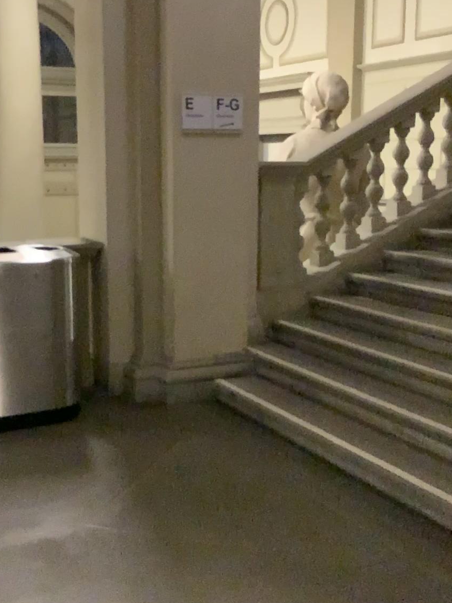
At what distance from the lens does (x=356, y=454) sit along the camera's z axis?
4.15 m

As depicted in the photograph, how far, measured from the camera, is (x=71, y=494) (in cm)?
396

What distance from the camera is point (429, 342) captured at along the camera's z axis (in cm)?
503

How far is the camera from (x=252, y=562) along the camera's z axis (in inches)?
131

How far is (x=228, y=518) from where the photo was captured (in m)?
3.73

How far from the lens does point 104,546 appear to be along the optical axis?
11.3ft

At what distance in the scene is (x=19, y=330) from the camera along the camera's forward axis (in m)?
4.85
